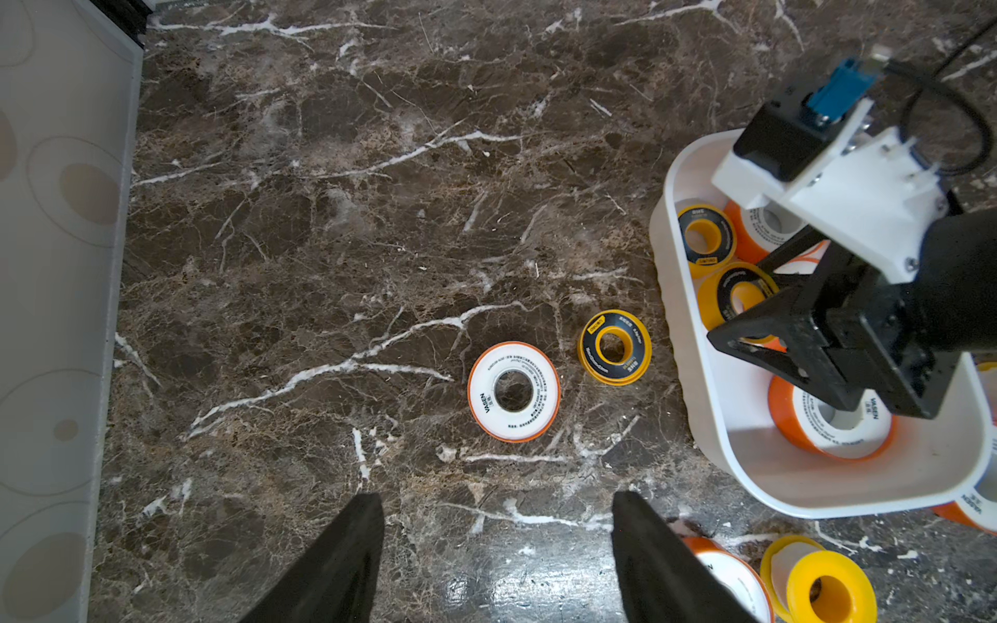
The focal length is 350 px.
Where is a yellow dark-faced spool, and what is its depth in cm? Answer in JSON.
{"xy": [618, 323], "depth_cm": 28.2}
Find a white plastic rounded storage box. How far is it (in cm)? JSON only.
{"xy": [742, 444], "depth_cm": 27.3}
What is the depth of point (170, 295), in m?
0.33
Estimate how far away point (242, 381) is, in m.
0.31
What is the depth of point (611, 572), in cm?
26.4
